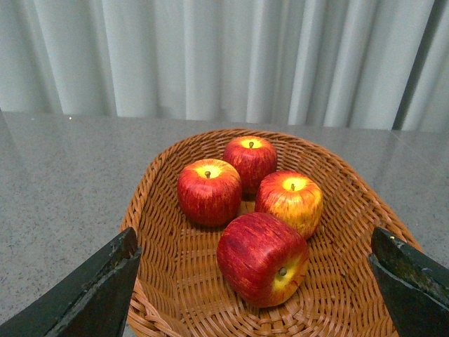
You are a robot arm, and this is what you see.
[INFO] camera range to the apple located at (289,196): 26.0 cm
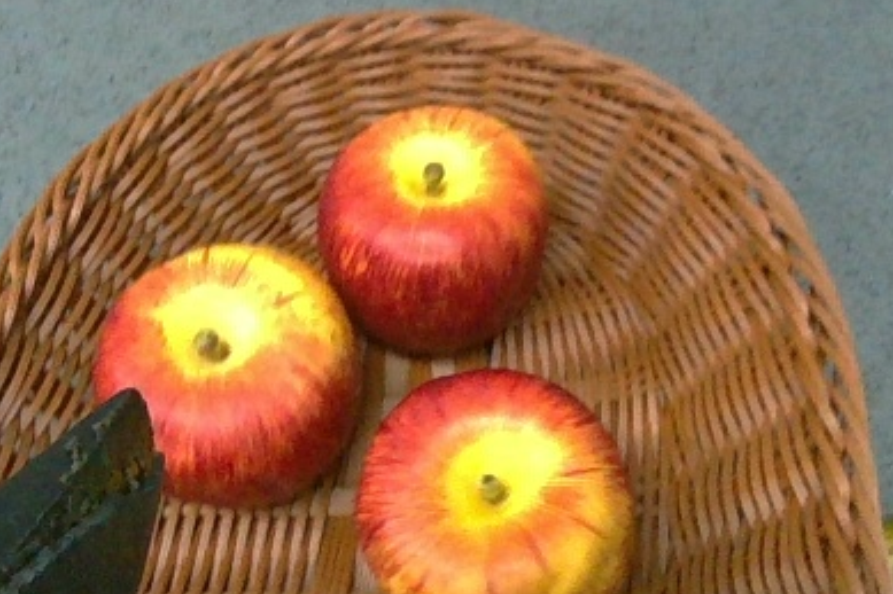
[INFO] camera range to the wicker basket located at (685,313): 29.0 cm
